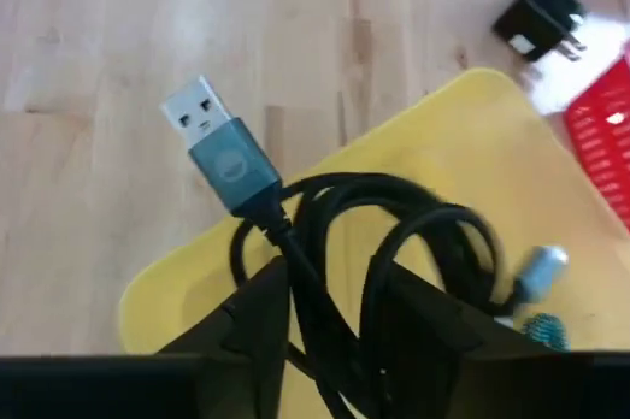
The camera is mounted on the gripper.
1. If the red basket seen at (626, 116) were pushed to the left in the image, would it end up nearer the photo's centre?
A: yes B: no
A
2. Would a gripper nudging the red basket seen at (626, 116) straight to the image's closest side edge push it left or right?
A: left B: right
B
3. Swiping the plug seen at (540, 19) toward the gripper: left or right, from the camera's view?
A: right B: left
B
